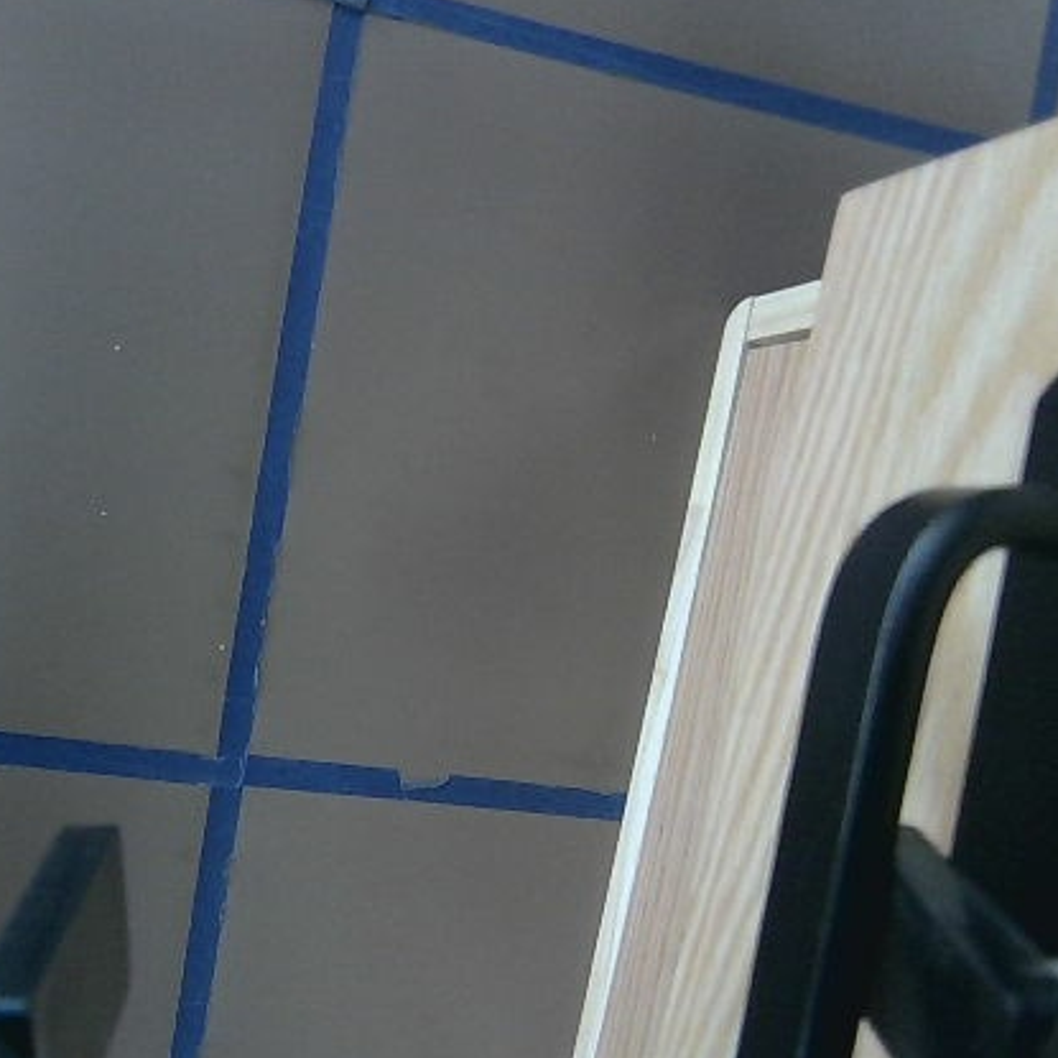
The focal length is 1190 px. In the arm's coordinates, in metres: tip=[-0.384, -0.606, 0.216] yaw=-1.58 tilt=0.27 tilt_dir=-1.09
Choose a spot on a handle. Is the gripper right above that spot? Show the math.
Handle: at (817, 880)
Going straight down, the gripper lands at: (283, 649)
Error right in the image ≈ 0.029 m
Error up in the image ≈ 0.005 m, after correcting for the viewing angle (in raw pixels, the point is below the landing spot)
Image right, in the arm's axes = (cos(yaw), sin(yaw)) = (cos(-1.58), sin(-1.58)) = (-0.009, -1.000)
Image up, in the arm's axes = (-sin(yaw), cos(yaw)) = (1.000, -0.009)
Move = error right × image right + error up × image up = 0.029 × (-0.009, -1.000) + 0.005 × (1.000, -0.009) = (0.005, -0.029) m
Target = tip + move = (-0.384, -0.606) + (0.005, -0.029) = (-0.379, -0.635) m
Length of the move = √(0.005² + (-0.029)²) = 0.029 m
Lined up (within 0.02 m)? 0.029 ≥ 0.02, so no
